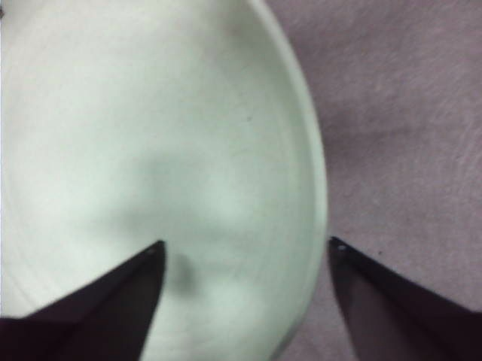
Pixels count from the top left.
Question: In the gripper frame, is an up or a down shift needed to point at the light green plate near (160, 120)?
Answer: In the gripper's frame, pointing straight at the light green plate near (160, 120) requires the gripper to move up.

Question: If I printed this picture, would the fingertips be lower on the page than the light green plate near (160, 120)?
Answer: Yes.

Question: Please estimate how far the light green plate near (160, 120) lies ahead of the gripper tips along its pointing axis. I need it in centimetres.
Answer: The light green plate near (160, 120) is 3.3 centimetres ahead.

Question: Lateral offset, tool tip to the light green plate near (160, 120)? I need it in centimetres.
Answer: For the light green plate near (160, 120): 3.7 centimetres to the left.

